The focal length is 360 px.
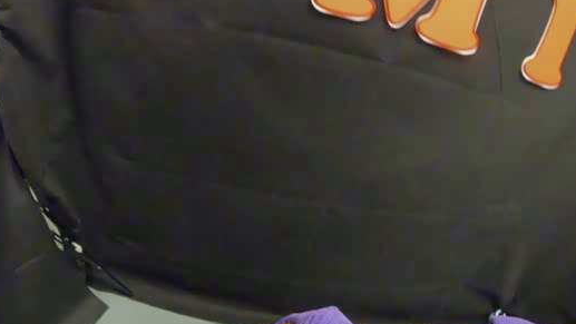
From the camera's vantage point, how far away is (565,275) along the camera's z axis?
774 mm

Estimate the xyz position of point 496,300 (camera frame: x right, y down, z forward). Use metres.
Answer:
(0.618, 0.469, 0.860)

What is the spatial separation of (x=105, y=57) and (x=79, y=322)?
670 millimetres

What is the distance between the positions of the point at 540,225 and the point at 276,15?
0.82 metres

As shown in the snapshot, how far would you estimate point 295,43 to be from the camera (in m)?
0.55

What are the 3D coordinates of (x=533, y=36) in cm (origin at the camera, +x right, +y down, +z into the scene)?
(47.3, -28.4, 53.5)

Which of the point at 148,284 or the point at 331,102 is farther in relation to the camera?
the point at 148,284

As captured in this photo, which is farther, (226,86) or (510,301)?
(510,301)

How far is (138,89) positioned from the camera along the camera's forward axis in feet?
1.92

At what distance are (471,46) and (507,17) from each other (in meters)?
0.11

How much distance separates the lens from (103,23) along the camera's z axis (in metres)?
0.52

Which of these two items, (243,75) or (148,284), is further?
(148,284)

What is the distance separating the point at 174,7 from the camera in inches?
20.33

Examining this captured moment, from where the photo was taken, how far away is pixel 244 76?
57.7 centimetres

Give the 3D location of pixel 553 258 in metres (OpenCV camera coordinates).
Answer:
(0.739, 0.306, 0.762)

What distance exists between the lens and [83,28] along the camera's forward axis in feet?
1.72

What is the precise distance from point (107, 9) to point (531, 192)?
0.97 meters

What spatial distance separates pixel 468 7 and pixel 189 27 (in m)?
0.48

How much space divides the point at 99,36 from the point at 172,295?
0.73 meters

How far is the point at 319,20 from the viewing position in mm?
529

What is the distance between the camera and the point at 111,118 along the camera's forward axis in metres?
0.61
